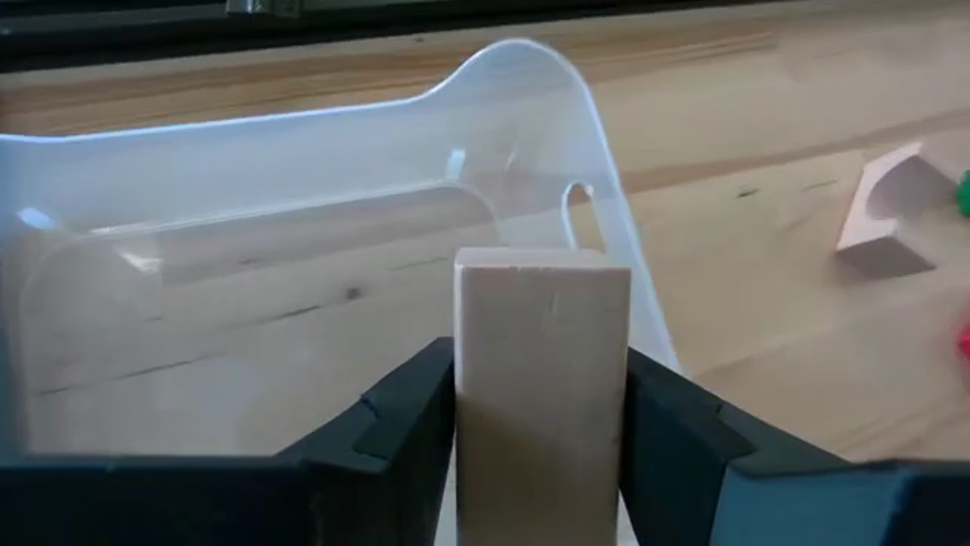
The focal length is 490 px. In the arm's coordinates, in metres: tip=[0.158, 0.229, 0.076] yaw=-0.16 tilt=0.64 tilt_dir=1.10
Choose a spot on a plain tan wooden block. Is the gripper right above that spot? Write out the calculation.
Plain tan wooden block: at (541, 378)
Where the gripper would land: (533, 363)
Error right in the image ≈ -0.006 m
Error up in the image ≈ -0.005 m
Image right, in the arm's axes = (cos(yaw), sin(yaw)) = (cos(-0.16), sin(-0.16)) = (0.987, -0.159)
Image up, in the arm's axes = (-sin(yaw), cos(yaw)) = (0.159, 0.987)
Move = error right × image right + error up × image up = -0.006 × (0.987, -0.159) + (-0.005) × (0.159, 0.987) = (-0.007, -0.004) m
New position = tip + move = (0.158, 0.229) + (-0.007, -0.004) = (0.151, 0.225) m
Length of the move = √((-0.007)² + (-0.004)²) = 0.008 m
Lined up (within 0.02 m)? 0.008 < 0.02, so yes
